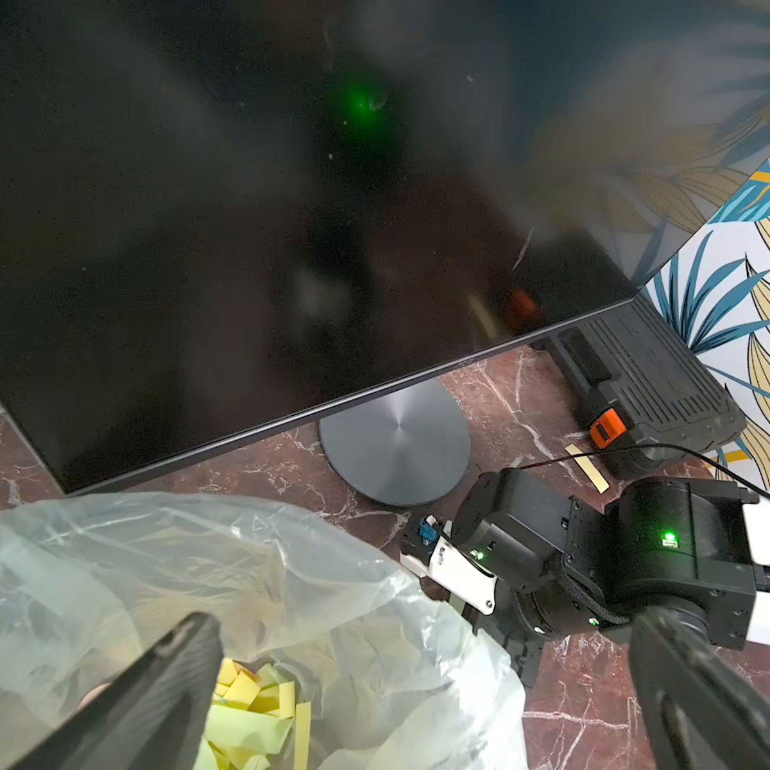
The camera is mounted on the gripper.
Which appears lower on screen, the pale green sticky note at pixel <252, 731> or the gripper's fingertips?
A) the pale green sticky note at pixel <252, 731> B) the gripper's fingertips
A
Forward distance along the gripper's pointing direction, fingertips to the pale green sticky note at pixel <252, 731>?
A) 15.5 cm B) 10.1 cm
B
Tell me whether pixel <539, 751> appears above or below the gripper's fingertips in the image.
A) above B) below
B
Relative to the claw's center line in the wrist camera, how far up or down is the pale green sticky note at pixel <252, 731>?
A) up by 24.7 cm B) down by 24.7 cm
B
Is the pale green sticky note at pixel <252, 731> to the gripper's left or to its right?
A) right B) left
B
